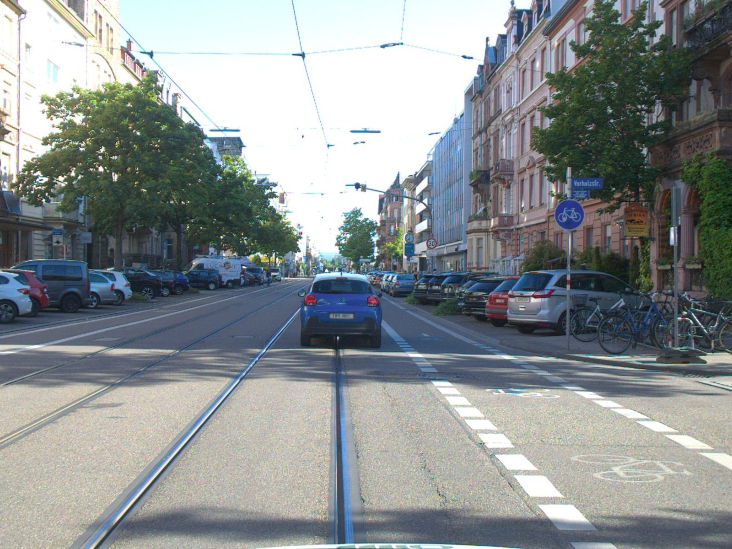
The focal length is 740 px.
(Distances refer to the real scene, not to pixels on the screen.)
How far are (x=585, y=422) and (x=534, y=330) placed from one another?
41.7 ft

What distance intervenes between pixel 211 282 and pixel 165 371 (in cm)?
4660

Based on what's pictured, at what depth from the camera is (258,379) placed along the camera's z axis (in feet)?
34.8

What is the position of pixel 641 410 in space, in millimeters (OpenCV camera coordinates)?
(3163, 1489, 8538)

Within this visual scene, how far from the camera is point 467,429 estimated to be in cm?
731

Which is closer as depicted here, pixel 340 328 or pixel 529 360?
pixel 529 360

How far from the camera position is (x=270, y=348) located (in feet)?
49.4

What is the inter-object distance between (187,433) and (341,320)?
7.70 metres

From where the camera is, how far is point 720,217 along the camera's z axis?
804 inches

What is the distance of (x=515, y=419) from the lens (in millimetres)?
7881

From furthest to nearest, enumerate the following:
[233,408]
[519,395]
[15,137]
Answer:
[15,137], [519,395], [233,408]

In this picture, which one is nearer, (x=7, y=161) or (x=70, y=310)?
(x=70, y=310)

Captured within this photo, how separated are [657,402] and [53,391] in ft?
24.9

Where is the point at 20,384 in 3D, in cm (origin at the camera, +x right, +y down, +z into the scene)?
(-471, 142, 1001)

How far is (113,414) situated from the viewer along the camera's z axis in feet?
25.9

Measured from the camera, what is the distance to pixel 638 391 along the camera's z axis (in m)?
10.0

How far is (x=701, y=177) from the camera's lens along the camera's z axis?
21785 millimetres

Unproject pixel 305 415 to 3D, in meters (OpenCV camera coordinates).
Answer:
(-0.66, 1.46, 8.04)

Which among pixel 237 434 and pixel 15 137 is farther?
pixel 15 137

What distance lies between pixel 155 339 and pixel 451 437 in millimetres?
11249

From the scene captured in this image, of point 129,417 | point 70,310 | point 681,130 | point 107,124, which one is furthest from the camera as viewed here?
point 107,124

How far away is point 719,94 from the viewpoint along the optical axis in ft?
79.9

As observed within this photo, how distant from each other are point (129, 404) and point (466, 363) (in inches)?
242
